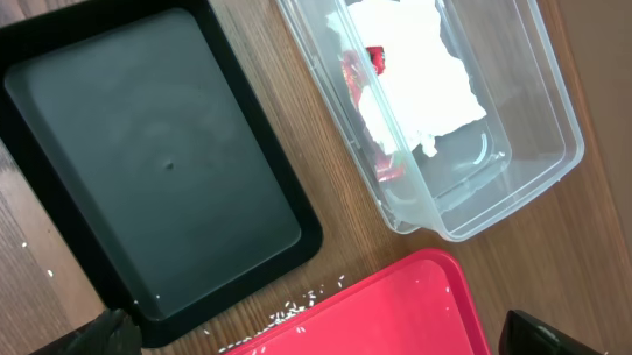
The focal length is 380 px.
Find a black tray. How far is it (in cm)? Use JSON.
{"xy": [146, 161], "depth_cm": 33.9}
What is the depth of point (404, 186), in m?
0.398
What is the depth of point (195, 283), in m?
0.354
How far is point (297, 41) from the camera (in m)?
0.382
